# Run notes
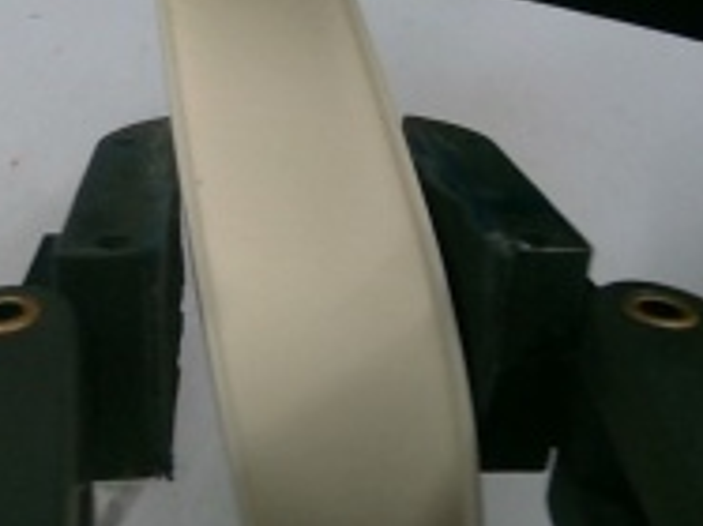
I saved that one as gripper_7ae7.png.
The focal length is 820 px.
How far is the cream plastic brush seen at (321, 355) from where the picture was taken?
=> 0.080 m
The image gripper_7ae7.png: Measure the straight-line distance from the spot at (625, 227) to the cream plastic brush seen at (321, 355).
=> 0.230 m
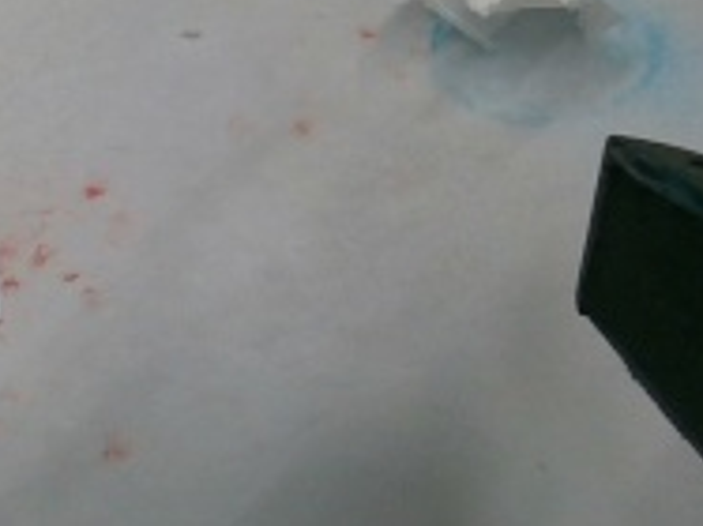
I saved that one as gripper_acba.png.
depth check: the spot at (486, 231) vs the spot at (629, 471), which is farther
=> the spot at (486, 231)
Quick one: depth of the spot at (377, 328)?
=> 0.144 m
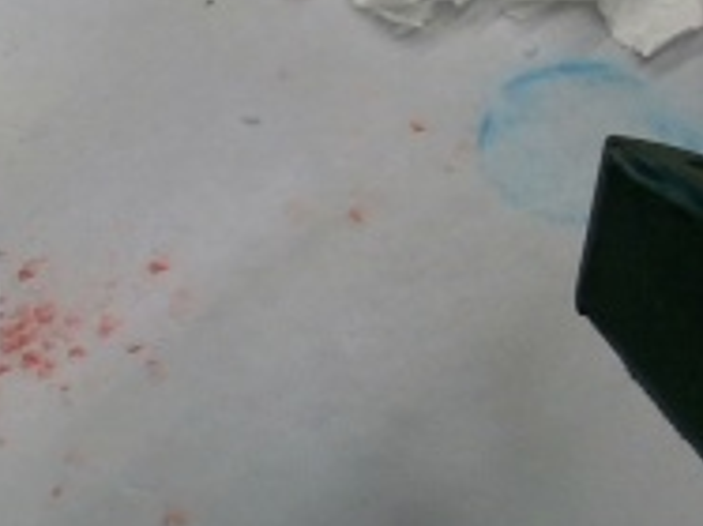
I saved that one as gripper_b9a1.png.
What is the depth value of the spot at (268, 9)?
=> 0.233 m
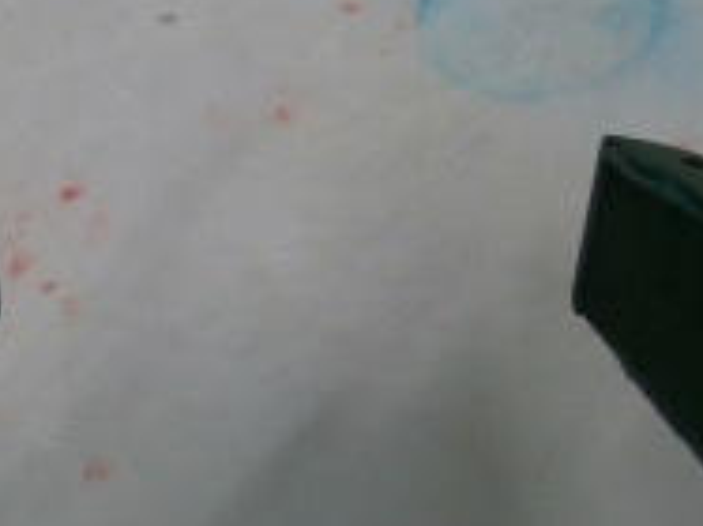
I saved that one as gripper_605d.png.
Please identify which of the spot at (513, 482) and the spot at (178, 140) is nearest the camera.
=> the spot at (513, 482)
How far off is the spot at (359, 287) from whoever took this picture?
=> 0.140 m
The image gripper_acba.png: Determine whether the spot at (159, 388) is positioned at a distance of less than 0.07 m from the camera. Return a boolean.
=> false
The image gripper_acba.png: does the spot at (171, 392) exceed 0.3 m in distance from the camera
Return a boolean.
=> false
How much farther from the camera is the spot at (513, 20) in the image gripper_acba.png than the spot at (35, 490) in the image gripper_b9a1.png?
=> 0.027 m
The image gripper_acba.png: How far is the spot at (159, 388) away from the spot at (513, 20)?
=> 0.107 m
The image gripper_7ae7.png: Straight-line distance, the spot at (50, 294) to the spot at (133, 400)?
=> 0.014 m
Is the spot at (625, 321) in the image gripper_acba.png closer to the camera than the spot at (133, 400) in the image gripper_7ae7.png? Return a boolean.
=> false
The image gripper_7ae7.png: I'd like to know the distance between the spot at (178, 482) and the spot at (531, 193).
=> 0.140 m
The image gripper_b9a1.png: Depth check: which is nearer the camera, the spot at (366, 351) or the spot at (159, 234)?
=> the spot at (366, 351)
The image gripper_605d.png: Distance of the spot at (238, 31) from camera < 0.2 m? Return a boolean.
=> true
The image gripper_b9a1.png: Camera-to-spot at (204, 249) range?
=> 0.183 m
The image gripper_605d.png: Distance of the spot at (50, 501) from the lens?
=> 0.130 m
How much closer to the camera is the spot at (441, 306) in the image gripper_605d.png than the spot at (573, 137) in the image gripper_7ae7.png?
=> 0.188 m
